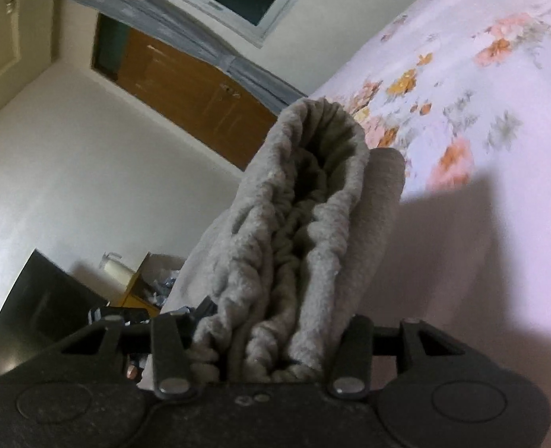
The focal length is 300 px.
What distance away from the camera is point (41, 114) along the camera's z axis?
6.659 ft

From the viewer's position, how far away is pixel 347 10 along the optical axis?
4.461 feet

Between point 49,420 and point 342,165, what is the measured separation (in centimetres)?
12.1

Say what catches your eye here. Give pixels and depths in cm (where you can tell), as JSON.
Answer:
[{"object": "bedsheet", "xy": [509, 160], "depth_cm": 17.7}, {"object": "wooden door", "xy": [198, 108], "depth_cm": 236.2}, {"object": "bunched elastic waistband", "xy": [309, 216]}]

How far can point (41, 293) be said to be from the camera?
56.32 inches

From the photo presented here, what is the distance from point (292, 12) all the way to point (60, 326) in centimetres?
244.6

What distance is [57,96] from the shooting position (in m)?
2.15

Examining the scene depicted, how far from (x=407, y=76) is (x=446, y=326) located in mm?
439

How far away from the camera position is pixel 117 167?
92.54 inches

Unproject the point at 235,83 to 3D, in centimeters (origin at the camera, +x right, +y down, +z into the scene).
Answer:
(-29.0, -106.0, 202.9)

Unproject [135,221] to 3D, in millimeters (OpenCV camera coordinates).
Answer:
(-1189, -25, 2317)

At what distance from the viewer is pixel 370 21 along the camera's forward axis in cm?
136.0

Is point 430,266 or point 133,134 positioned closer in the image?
point 430,266

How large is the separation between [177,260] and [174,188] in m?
0.70

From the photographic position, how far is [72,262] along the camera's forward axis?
1.94 metres

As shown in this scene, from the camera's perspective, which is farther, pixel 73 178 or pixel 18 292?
pixel 73 178

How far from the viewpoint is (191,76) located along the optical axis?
6.893ft

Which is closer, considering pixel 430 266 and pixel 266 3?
pixel 430 266
